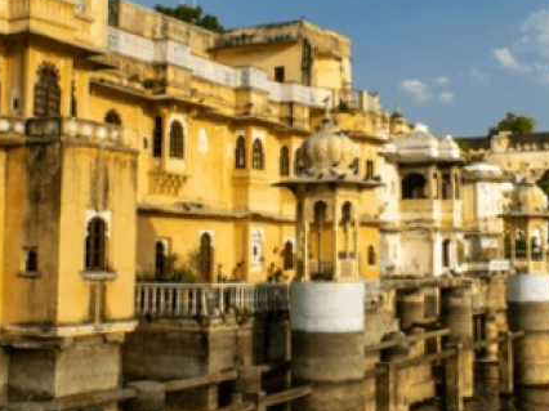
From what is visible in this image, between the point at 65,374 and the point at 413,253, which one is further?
the point at 413,253

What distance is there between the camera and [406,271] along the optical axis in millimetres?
50103

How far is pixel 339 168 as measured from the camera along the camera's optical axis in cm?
2598

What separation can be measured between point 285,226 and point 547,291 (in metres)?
12.4

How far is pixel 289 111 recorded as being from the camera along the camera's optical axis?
39104mm

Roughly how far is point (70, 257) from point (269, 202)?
59.3ft

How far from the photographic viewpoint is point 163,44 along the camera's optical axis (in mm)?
32062

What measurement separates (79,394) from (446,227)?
34.1 metres

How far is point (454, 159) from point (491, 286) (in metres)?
7.05

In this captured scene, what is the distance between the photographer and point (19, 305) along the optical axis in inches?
791

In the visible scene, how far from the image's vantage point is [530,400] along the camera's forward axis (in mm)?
38847

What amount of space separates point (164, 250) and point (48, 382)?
469 inches

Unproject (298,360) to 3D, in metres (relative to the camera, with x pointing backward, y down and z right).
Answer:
(-24.09, 3.94, 0.60)

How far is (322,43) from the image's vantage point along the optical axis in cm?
4631

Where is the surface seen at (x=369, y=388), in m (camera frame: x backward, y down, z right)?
(-31.32, 6.02, 3.11)

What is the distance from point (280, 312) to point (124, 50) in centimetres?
1053

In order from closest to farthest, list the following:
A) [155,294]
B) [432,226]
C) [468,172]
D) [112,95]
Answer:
[155,294] < [112,95] < [432,226] < [468,172]

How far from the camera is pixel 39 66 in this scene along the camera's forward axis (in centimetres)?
2227

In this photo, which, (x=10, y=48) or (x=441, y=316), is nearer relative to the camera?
(x=10, y=48)

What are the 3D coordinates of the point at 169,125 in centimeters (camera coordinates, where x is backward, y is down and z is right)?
(-3186, -278, -366)

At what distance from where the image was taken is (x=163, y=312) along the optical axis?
24.9 m

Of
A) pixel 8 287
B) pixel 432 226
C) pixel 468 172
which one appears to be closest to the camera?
pixel 8 287
